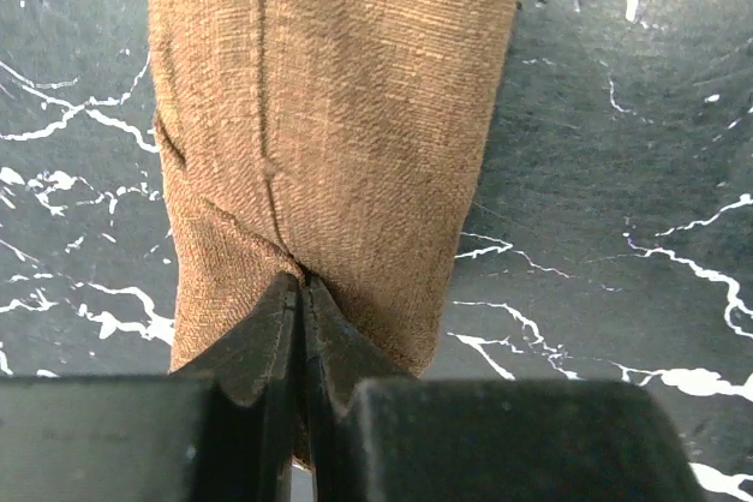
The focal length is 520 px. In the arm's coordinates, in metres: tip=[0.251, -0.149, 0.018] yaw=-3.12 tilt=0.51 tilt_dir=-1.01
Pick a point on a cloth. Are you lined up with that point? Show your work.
Cloth: at (330, 29)
Going straight down, the gripper lands at: (307, 270)
Error right in the image ~ 0.014 m
Error up in the image ~ 0.071 m
Image right, in the arm's axes = (cos(yaw), sin(yaw)) = (cos(-3.12), sin(-3.12)) = (-1.000, -0.022)
Image up, in the arm's axes = (-sin(yaw), cos(yaw)) = (0.022, -1.000)
Move = error right * image right + error up * image up = 0.014 * (-1.000, -0.022) + 0.071 * (0.022, -1.000) = (-0.012, -0.071) m
Goal = tip + move = (0.251, -0.149) + (-0.012, -0.071) = (0.239, -0.220) m
Length of the move = sqrt((-0.012)**2 + (-0.071)**2) = 0.072 m
Lined up (within 0.02 m)? 0.072 >= 0.02, so no
